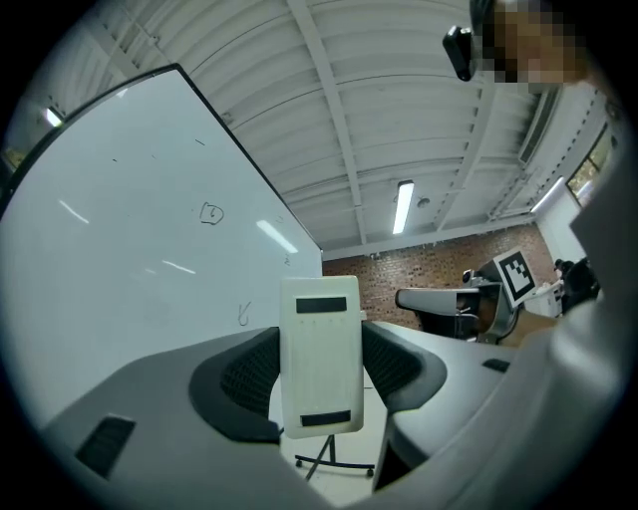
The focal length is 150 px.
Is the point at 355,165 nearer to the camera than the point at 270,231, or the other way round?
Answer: the point at 270,231
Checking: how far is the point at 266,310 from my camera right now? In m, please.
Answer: about 0.43m
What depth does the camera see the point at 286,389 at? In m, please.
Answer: about 0.07m
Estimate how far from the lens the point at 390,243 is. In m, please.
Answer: about 3.17m
